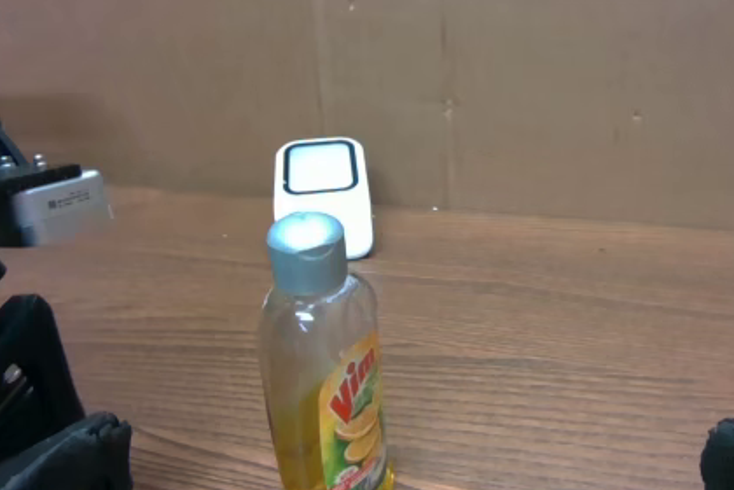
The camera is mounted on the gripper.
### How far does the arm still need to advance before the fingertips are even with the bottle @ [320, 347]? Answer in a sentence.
The forward distance from the fingertips along the approach axis to the bottle @ [320, 347] is 121mm.

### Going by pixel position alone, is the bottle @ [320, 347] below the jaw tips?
No.

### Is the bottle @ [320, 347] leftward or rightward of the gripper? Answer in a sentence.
In this image, the bottle @ [320, 347] sits on the gripper's left.

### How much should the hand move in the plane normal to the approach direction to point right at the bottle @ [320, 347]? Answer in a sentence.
Aligning the claw with the bottle @ [320, 347] in gripper coordinates takes 47mm to the left and 67mm down.

